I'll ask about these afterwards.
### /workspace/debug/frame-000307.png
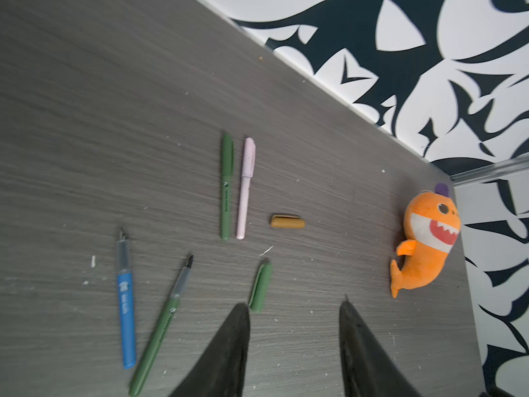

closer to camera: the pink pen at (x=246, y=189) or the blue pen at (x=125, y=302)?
the blue pen
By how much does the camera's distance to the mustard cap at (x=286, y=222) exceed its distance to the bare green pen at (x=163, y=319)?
3.4 in
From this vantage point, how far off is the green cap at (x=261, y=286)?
11.8 in
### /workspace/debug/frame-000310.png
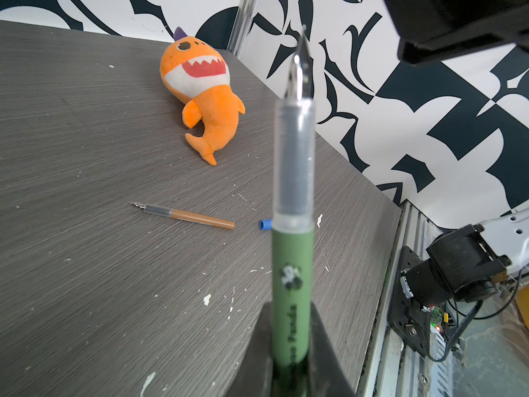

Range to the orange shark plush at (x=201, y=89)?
15.2 in
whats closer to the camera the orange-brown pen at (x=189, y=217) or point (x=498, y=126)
the orange-brown pen at (x=189, y=217)
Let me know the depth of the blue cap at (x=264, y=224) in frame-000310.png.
13.2 in
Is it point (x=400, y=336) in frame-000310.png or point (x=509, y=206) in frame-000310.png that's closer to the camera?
point (x=400, y=336) in frame-000310.png
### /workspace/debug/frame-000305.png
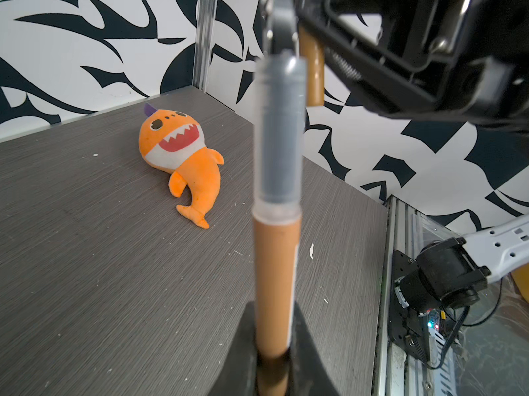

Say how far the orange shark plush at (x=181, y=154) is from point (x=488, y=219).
30.8 in
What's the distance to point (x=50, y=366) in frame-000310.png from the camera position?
7.3 in
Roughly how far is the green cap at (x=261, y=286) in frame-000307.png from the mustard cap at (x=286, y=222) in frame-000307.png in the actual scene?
3.6 in
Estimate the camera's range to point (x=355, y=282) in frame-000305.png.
17.1 in
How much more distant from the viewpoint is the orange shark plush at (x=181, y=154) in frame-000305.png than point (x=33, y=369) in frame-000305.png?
6.4 in
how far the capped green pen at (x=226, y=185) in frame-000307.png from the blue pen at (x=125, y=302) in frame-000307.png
6.1 in
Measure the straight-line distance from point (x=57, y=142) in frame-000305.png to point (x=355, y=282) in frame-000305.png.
24.6 in
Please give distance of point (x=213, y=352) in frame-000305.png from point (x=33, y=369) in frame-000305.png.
7.2 in
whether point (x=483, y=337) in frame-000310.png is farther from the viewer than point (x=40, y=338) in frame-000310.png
yes
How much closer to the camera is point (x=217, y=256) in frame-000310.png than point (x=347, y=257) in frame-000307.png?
4.2 in
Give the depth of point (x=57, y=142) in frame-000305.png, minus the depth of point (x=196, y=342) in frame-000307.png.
6.5 in
